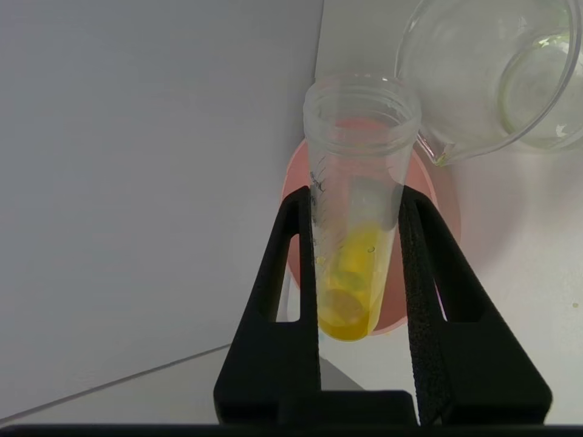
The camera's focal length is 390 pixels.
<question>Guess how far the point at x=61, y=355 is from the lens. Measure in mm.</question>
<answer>Roughly 314 millimetres.</answer>
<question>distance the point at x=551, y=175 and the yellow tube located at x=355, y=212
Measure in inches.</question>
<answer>Roughly 7.5 inches.</answer>
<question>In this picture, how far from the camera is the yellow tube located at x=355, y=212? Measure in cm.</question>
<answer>Roughly 11.3 centimetres.</answer>
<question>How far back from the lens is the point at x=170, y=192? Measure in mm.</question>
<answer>Roughly 330 millimetres.</answer>
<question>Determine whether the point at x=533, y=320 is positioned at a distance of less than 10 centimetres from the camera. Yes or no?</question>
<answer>No.</answer>
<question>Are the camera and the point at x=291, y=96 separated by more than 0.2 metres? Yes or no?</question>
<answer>Yes.</answer>
